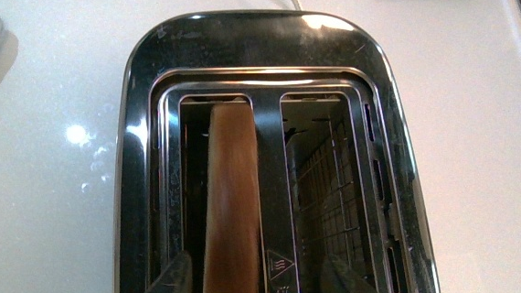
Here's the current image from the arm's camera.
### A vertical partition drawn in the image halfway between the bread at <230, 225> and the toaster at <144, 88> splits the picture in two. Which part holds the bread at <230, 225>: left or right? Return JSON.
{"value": "right"}

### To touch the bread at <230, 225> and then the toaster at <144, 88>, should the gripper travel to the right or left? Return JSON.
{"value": "left"}

